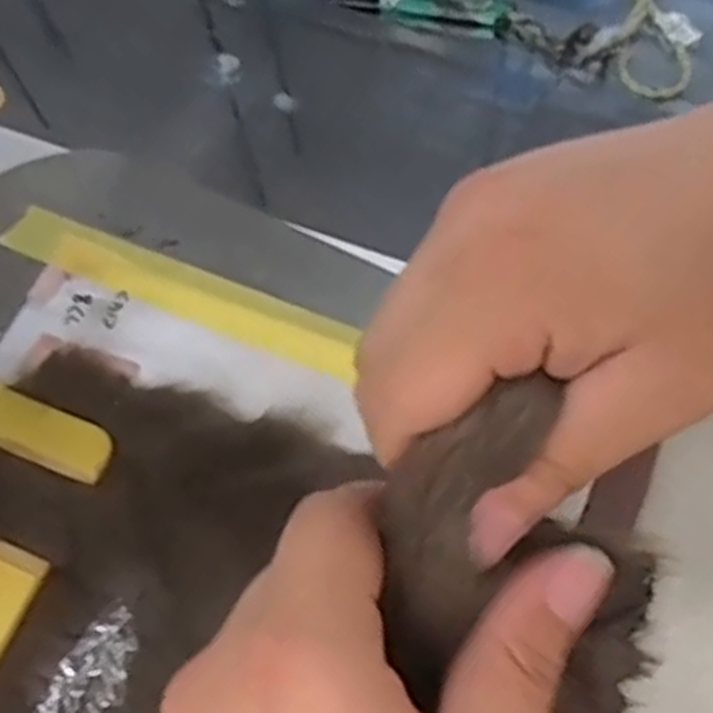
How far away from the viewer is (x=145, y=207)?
422mm

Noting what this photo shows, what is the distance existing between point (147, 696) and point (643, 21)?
37.9 centimetres

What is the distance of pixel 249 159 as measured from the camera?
16.87 inches

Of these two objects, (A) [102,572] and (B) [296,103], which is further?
(B) [296,103]

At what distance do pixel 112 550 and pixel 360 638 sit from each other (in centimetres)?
18.8

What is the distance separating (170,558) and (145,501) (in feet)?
0.085

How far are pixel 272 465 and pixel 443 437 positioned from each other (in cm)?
15.2

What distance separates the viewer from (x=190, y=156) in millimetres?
432

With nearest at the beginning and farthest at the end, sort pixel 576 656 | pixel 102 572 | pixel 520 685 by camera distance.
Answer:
1. pixel 520 685
2. pixel 576 656
3. pixel 102 572

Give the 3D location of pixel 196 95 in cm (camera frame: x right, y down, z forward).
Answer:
(-8.1, -13.2, 45.0)

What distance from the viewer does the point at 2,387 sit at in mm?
377

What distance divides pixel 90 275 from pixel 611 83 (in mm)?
265

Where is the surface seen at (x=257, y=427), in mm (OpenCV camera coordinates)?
(-40, 28, 357)

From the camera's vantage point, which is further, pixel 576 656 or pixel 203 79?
pixel 203 79

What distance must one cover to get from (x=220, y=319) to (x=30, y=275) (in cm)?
9.5

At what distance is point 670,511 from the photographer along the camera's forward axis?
0.365 metres

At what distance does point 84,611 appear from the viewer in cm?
34.1

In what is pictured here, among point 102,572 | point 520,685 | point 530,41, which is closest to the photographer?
point 520,685

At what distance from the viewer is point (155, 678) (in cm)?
32.4

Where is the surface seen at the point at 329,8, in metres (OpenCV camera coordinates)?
(-0.014, -0.181, 0.462)

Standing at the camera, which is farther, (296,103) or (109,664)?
(296,103)

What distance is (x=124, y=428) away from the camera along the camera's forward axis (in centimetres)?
36.6

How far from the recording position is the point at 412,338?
20.3cm
